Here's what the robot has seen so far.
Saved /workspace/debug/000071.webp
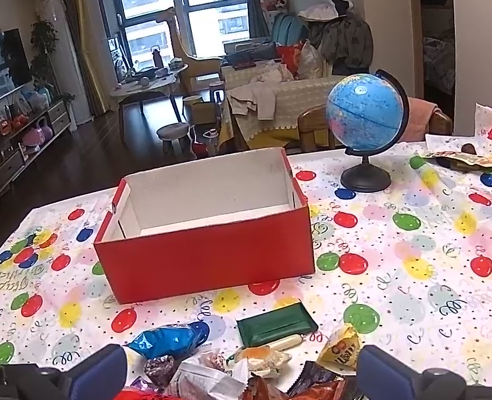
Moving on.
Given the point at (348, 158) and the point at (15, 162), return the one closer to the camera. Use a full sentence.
Between the point at (15, 162) and the point at (348, 158), the nearer to the camera turns out to be the point at (348, 158).
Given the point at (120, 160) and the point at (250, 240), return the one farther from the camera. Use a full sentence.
Depth comparison of the point at (120, 160) and the point at (250, 240): the farther is the point at (120, 160).
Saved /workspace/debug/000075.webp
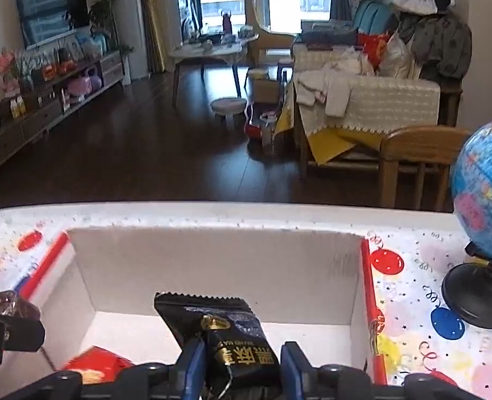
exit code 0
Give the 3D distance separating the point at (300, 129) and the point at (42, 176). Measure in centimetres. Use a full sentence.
The point at (300, 129) and the point at (42, 176) sit about 169.9 cm from each other.
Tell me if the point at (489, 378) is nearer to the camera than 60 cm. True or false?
True.
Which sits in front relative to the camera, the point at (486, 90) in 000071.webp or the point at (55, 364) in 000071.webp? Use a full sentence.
Of the point at (486, 90) in 000071.webp and the point at (55, 364) in 000071.webp, the shallower in depth is the point at (55, 364) in 000071.webp.
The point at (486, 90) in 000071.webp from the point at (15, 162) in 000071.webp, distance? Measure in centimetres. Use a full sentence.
Between the point at (486, 90) in 000071.webp and the point at (15, 162) in 000071.webp, the distance is 342.0 cm.
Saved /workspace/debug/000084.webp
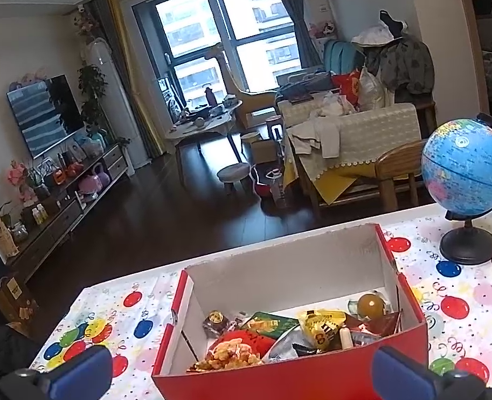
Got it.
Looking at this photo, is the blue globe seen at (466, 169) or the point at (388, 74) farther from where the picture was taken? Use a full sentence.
Between the blue globe seen at (466, 169) and the point at (388, 74), the greater distance from the camera belongs to the point at (388, 74).
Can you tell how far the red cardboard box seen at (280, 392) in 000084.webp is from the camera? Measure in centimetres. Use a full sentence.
Seen from the camera, the red cardboard box seen at (280, 392) in 000084.webp lies at a depth of 35.8 cm.
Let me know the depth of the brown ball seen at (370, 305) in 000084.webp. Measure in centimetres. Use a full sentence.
The brown ball seen at (370, 305) in 000084.webp is at a depth of 47.8 cm.
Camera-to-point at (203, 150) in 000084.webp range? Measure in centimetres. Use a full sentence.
The z-distance from the camera to the point at (203, 150) in 000084.webp is 447.1 cm.
